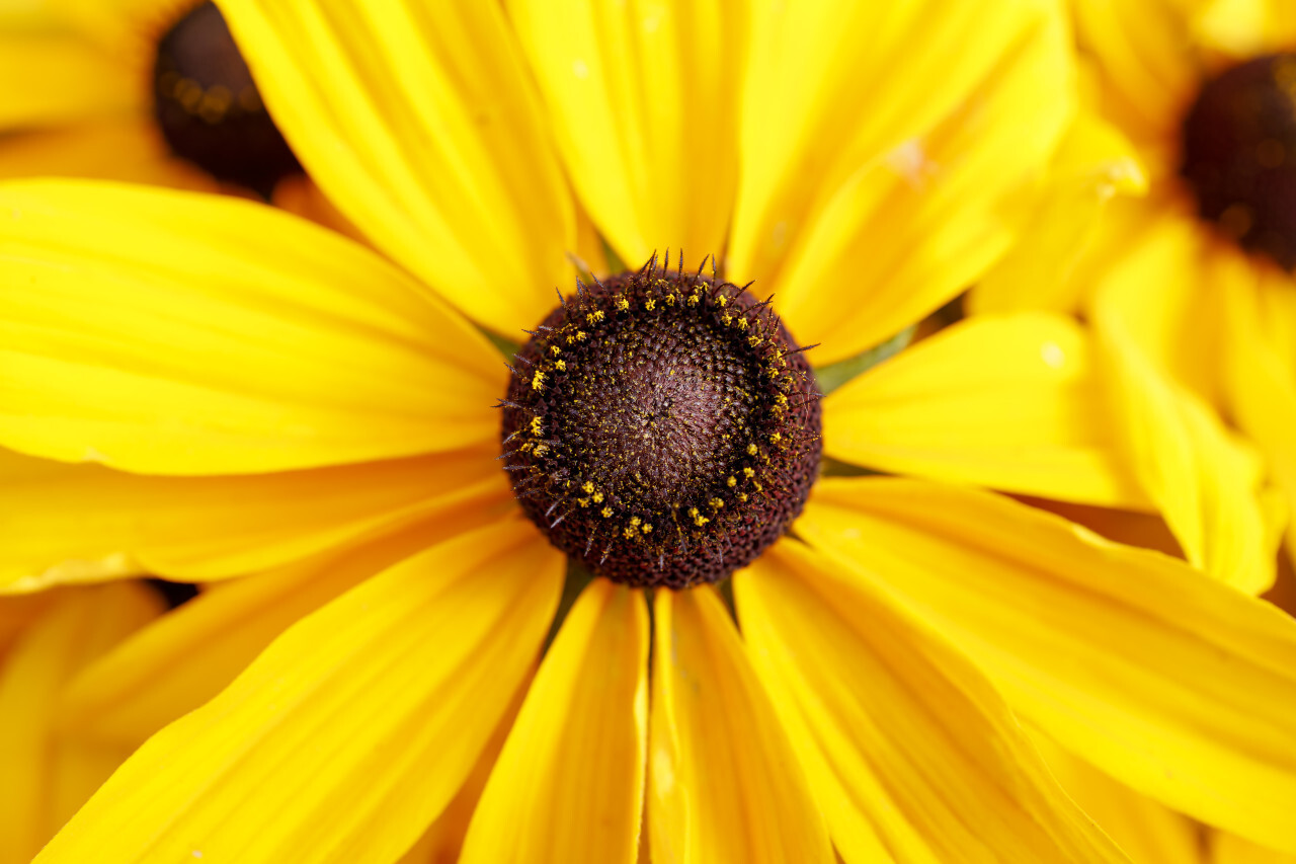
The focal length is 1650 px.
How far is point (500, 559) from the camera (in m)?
0.089
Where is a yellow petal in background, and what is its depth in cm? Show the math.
Pixel: (236, 628)
Endpoints: (65, 721), (493, 495)
Span in pixels = √((493 - 65)² + (721 - 495)²) = 484 px
Physical span ≈ 2.6 cm
Distance from the camera = focal length × physical span / span in pixels = 1650 × 2.6 / 484 = 8.9 cm
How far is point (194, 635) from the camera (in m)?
0.088
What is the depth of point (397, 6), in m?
0.085
